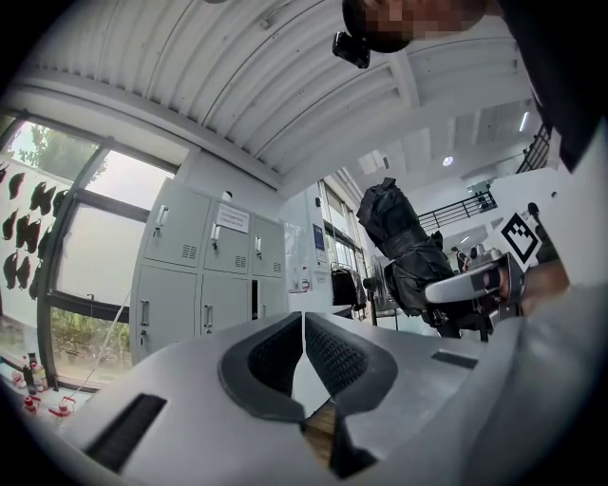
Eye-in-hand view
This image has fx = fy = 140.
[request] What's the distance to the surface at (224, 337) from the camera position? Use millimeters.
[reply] 64 mm, roughly.
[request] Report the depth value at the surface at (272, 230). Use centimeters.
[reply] Depth: 110 cm.
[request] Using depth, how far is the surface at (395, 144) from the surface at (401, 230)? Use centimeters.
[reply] That's roughly 604 cm.
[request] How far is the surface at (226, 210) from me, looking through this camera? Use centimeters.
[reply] It's about 83 cm away.
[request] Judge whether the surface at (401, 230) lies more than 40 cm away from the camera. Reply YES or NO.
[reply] NO
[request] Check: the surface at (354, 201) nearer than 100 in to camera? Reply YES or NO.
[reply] NO
